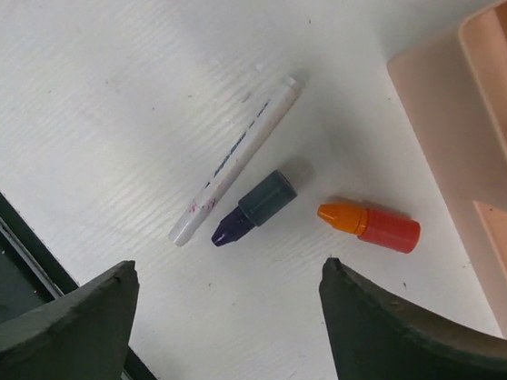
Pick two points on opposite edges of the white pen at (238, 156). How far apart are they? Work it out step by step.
Real size ≈ 12.2 cm
Edge pixels: (175, 243), (295, 80)
Size in pixels = √((295 − 175)² + (243 − 80)²) = 202 px
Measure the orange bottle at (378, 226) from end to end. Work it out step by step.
Real size ≈ 5.9 cm
Edge pixels: (319, 209), (418, 239)
Size in pixels = √((418 − 319)² + (239 − 209)²) = 103 px
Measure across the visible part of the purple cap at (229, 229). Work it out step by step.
Real size ≈ 2.6 cm
Edge pixels: (214, 243), (246, 216)
Size in pixels = √((246 − 214)² + (243 − 216)²) = 42 px
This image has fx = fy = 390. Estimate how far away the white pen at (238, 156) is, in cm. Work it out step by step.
Depth = focal length × real size / size in pixels = 390 × 12.2 / 202 = 23.6 cm
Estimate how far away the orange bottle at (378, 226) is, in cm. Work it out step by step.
Depth = focal length × real size / size in pixels = 390 × 5.9 / 103 = 22.3 cm
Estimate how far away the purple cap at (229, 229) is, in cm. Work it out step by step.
Depth = focal length × real size / size in pixels = 390 × 2.6 / 42 = 24.1 cm
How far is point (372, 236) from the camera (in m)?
0.229
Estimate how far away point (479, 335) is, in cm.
7.8
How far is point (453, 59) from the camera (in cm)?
15.1
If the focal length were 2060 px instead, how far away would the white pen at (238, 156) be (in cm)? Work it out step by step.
Depth = focal length × real size / size in pixels = 2060 × 12.2 / 202 = 124.4 cm
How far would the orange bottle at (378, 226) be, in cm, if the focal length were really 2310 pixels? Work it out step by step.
Depth = focal length × real size / size in pixels = 2310 × 5.9 / 103 = 132.3 cm
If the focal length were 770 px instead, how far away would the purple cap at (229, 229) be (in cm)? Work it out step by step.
Depth = focal length × real size / size in pixels = 770 × 2.6 / 42 = 47.7 cm
